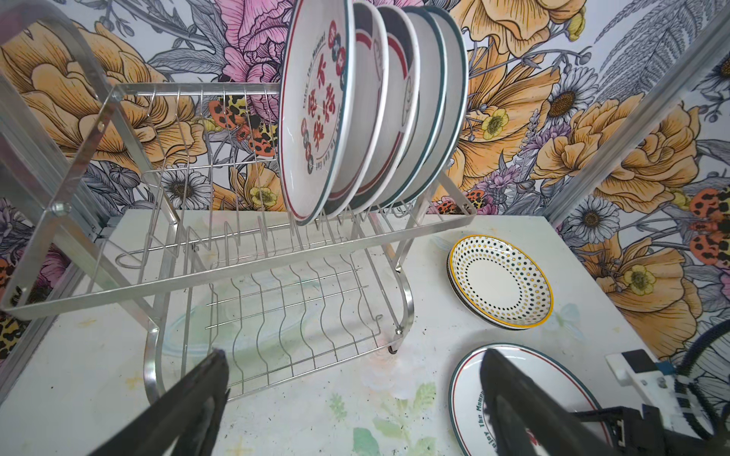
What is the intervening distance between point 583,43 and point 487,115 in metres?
0.184

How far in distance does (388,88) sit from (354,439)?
1.399 ft

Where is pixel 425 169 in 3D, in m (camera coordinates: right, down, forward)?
(0.058, -0.040, 0.215)

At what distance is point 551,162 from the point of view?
66.2 cm

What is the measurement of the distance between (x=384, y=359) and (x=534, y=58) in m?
0.580

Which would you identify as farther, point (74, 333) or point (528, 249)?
point (528, 249)

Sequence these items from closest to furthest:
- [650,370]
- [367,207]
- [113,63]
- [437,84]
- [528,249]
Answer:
[437,84] → [367,207] → [650,370] → [113,63] → [528,249]

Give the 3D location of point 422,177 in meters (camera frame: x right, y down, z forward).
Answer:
(0.058, -0.034, 0.221)

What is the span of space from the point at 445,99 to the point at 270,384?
43.1 centimetres

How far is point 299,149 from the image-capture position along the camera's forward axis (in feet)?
0.951

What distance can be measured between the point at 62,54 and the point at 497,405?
63.4 centimetres

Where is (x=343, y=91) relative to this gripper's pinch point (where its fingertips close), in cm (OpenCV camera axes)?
(-0.6, -11.9, 5.2)

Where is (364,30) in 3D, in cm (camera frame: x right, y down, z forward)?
(0.7, -13.1, 19.0)

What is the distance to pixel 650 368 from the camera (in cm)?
33.7

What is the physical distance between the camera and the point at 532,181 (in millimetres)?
701

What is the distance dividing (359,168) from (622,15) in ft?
2.001

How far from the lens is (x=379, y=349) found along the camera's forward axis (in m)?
0.450

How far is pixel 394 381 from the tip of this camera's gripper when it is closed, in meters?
0.391

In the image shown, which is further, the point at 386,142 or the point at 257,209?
the point at 257,209

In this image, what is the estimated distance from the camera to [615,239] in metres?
0.652

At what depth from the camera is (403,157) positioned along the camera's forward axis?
20.2cm

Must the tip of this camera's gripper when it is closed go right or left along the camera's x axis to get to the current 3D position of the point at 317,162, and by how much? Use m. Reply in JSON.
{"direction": "left", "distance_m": 0.036}

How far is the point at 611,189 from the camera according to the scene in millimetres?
657

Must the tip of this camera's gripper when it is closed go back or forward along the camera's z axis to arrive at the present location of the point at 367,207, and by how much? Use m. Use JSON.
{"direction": "forward", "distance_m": 0.130}

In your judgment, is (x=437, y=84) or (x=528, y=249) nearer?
(x=437, y=84)

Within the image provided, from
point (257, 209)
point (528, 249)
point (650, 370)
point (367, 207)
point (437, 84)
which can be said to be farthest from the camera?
point (528, 249)

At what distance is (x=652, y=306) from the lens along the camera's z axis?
0.583 m
